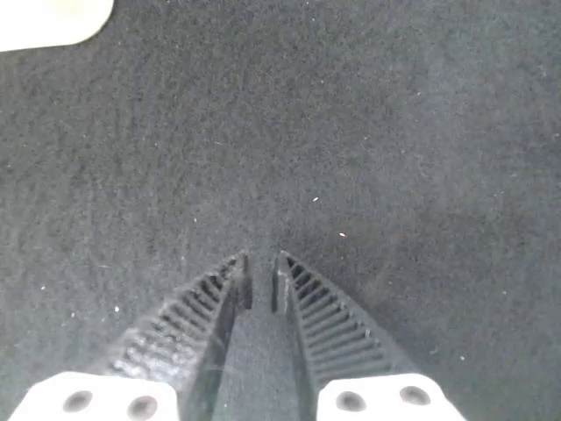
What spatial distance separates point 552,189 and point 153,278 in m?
0.14

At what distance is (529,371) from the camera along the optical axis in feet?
0.41

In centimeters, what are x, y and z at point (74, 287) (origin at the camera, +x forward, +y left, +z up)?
(14.6, 7.4, -3.0)

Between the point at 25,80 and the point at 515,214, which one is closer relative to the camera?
the point at 515,214

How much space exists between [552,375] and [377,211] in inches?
2.92

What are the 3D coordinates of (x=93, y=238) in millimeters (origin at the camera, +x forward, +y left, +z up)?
(147, 67, -12)

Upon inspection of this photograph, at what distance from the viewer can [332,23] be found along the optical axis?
142 mm

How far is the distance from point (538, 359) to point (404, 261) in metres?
0.05

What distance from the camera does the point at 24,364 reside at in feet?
0.48

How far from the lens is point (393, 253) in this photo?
0.13 m

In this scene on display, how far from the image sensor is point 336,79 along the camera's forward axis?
5.53 inches

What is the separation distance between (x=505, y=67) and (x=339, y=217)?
7.4 centimetres

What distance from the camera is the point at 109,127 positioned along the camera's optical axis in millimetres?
150

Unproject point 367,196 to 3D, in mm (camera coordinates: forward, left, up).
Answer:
(136, -32, 3)

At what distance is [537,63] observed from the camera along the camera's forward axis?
0.434 ft

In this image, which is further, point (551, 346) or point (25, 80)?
point (25, 80)

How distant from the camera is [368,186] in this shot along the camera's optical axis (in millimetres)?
136

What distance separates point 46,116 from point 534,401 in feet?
0.65

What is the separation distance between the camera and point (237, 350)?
13.7cm

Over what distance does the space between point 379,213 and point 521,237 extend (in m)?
0.04
